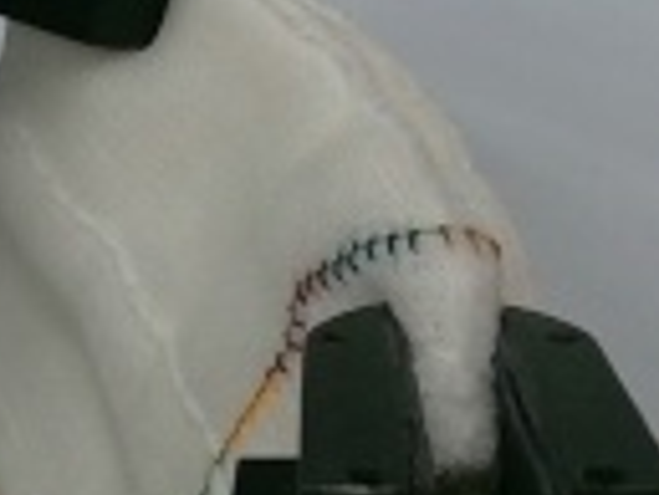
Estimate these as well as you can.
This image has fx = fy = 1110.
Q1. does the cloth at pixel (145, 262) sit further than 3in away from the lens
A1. yes

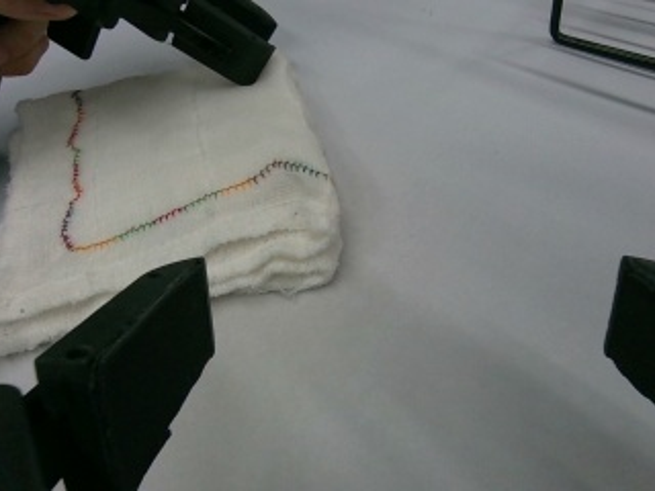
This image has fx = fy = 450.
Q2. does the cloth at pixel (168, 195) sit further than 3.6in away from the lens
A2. yes

